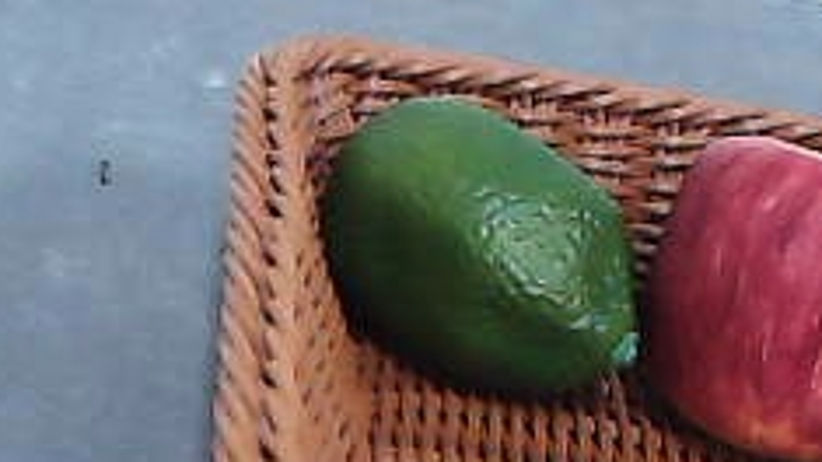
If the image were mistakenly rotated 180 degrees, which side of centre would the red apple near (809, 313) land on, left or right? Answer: Left.
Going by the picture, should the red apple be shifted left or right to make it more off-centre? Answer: Right.
